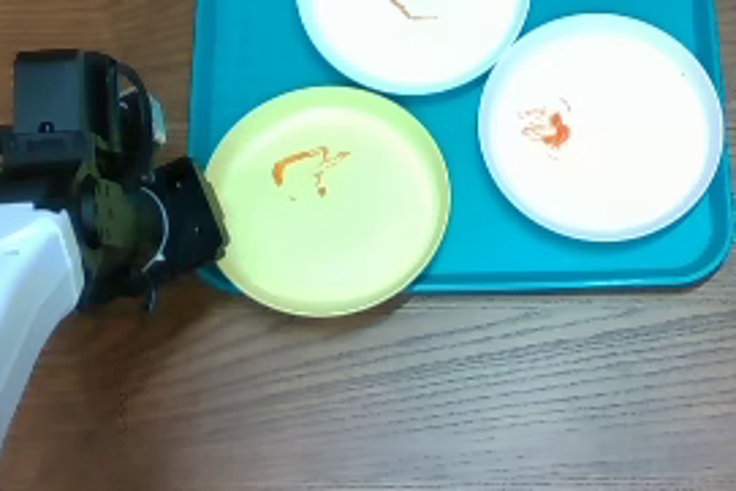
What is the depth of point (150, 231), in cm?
75.9
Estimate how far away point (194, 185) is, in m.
0.797
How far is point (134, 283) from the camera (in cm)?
79.8
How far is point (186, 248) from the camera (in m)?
0.793
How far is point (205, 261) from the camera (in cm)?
81.0
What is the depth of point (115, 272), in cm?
75.3
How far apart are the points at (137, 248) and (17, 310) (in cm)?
19.7
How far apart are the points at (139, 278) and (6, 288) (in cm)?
24.8
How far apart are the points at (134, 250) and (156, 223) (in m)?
0.029
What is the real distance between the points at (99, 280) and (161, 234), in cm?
6.5
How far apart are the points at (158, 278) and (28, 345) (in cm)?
23.6
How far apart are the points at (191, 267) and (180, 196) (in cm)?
4.9
